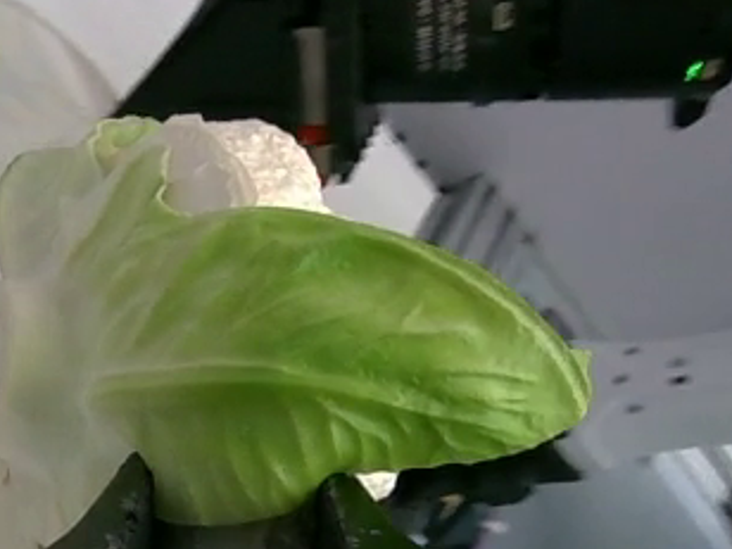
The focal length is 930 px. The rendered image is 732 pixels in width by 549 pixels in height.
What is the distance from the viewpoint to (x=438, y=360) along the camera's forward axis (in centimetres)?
13.6

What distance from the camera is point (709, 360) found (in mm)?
493

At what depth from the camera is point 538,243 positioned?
874 millimetres

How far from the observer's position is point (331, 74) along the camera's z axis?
10.93 inches

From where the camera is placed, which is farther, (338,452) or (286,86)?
(286,86)

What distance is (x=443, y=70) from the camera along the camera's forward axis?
0.282 meters

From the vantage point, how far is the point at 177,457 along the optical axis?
132mm

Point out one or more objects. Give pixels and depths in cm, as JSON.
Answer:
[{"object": "cauliflower", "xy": [193, 355], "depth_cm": 13.3}]

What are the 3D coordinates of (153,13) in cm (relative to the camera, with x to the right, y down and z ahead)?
(-14.3, -17.5, 62.0)

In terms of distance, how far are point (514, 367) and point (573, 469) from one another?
40.9 centimetres

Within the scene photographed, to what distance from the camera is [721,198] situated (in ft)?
2.579

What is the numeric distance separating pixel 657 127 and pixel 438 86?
0.527 meters

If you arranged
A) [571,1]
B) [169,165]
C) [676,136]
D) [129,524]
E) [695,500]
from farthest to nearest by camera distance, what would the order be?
1. [695,500]
2. [676,136]
3. [571,1]
4. [169,165]
5. [129,524]

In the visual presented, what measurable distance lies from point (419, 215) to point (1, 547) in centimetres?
62.9

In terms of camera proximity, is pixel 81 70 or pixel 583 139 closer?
pixel 81 70

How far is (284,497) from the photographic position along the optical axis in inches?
5.17

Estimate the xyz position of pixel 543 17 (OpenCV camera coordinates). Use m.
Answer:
(0.048, -0.071, 0.273)

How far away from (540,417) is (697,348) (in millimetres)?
385
